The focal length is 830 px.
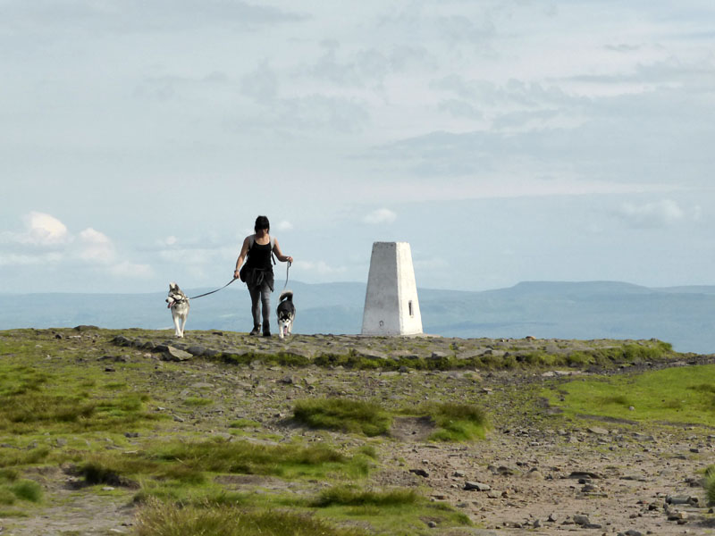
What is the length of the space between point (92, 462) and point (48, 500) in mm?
1220

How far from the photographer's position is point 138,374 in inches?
915

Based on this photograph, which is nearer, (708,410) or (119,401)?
(119,401)

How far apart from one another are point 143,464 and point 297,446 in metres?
2.91

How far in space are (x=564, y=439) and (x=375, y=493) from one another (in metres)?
8.36

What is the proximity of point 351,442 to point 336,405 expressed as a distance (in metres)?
2.00

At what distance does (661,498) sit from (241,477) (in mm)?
6111

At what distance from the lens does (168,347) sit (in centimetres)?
2762

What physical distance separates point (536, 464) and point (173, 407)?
8.23 meters

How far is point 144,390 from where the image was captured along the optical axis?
2072cm

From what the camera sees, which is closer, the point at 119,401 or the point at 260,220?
the point at 119,401

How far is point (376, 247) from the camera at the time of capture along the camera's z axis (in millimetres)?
42531

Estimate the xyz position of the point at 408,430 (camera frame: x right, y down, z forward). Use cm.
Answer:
(108, 340, 1738)

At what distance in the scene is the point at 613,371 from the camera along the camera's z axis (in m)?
31.2

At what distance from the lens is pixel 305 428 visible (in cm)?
1695

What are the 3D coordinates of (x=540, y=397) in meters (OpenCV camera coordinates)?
(5.09, 3.60, 23.08)

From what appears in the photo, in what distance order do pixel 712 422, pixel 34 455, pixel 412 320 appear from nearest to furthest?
pixel 34 455
pixel 712 422
pixel 412 320

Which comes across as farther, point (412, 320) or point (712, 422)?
point (412, 320)

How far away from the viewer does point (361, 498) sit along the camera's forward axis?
10555mm

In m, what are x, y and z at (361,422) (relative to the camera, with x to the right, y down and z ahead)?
(0.08, 3.18, 17.11)

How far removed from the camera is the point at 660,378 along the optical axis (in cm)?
2680

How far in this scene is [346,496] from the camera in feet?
34.6

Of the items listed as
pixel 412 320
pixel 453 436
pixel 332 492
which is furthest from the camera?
pixel 412 320
